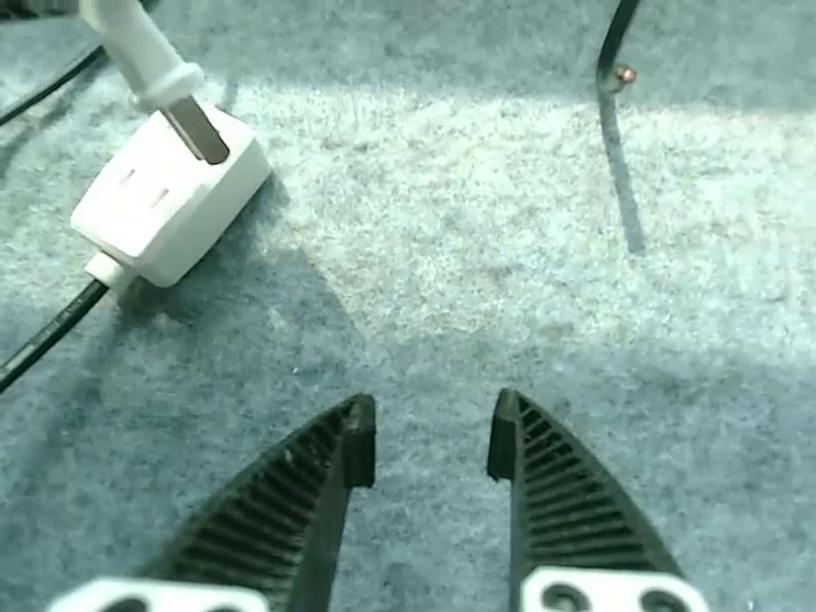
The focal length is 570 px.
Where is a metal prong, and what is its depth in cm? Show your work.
Pixel: (198, 128)
Edge pixels: (176, 103), (219, 162)
Size in the image = √((219 - 176)² + (162 - 103)²) = 73 px
Real size ≈ 1.7 cm
Depth = focal length × real size / size in the image = 570 × 1.7 / 73 = 13.3 cm
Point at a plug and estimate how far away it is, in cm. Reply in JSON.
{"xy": [135, 45], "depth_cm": 10.8}
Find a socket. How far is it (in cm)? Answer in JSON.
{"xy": [165, 193], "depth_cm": 14.9}
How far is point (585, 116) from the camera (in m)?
0.182
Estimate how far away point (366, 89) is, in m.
0.184
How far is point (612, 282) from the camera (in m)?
0.163
